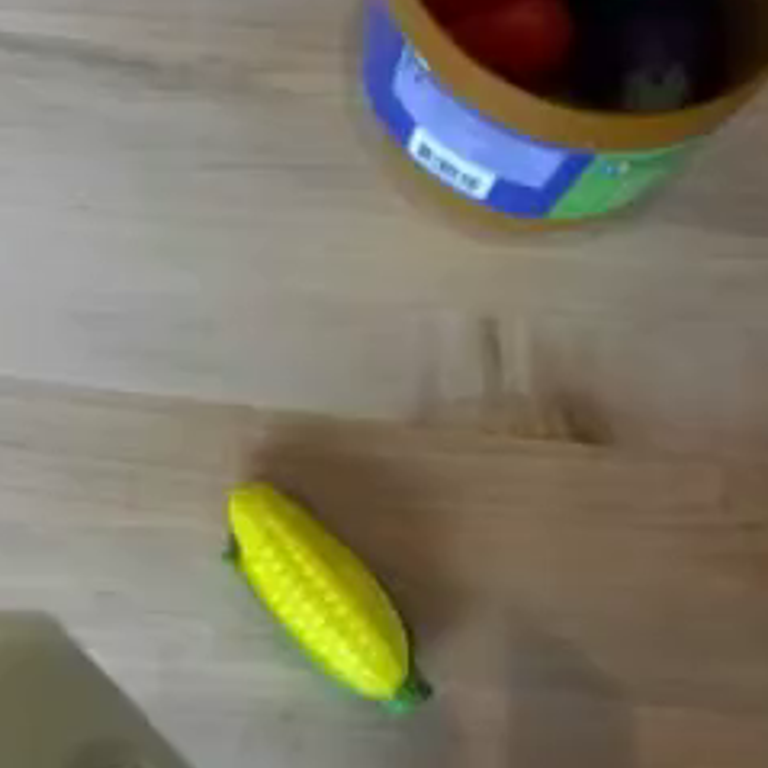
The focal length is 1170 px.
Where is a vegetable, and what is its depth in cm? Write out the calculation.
Position in the image: (313, 583)
Edges: (232, 492), (417, 702)
Size in pixels = √((417 − 232)² + (702 − 492)²) = 280 px
Actual size ≈ 9.4 cm
Depth = focal length × actual size / size in pixels = 1170 × 9.4 / 280 = 39.3 cm
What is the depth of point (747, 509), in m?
0.44
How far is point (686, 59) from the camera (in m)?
0.40
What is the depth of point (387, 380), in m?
0.45
